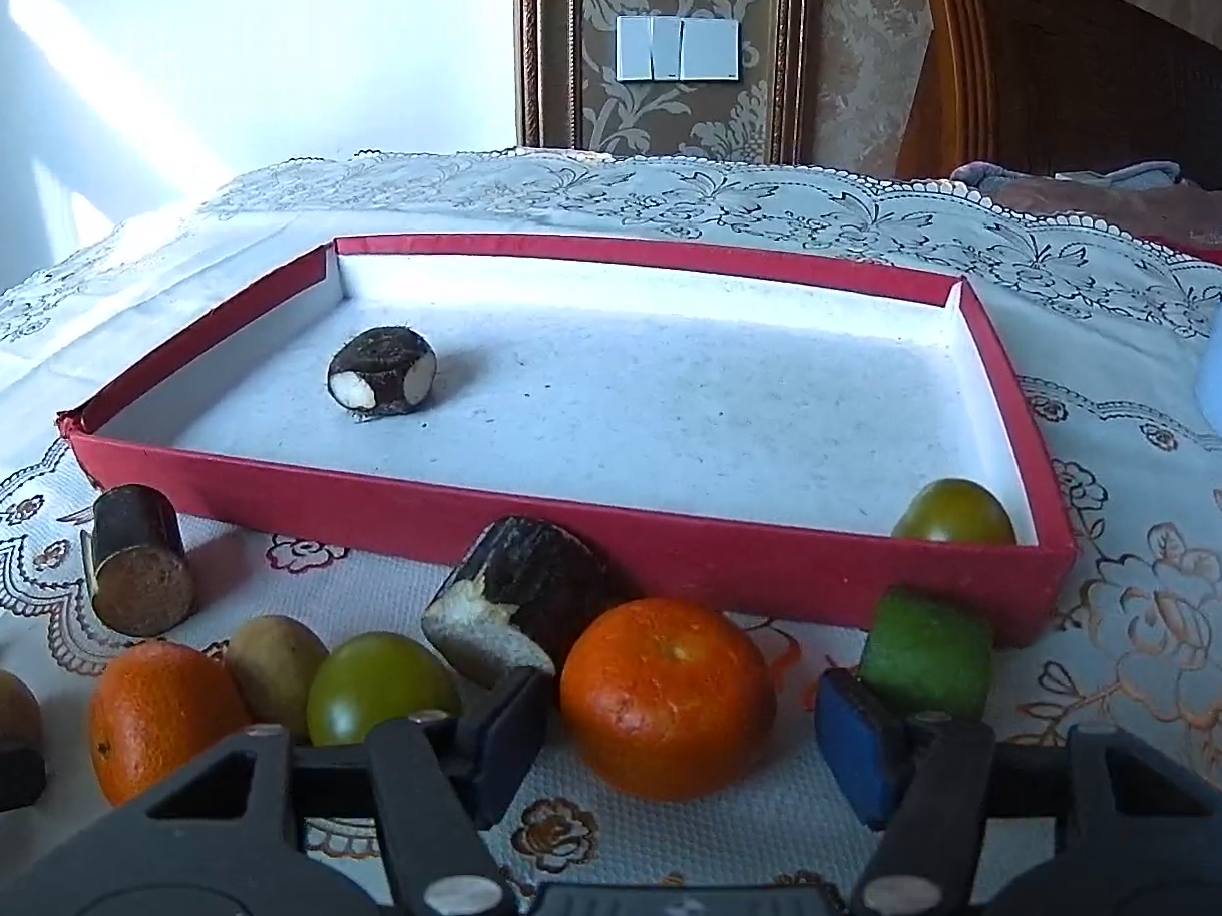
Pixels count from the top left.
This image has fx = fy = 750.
If this photo were rotated a full 360 degrees, would the green fruit at (x=379, y=676) end up to the right or left of the orange at (x=668, y=704)?

left

To crop this photo so the green fruit at (x=379, y=676) is cut out but the orange at (x=668, y=704) stays in, which side should be trimmed: left or right?

left

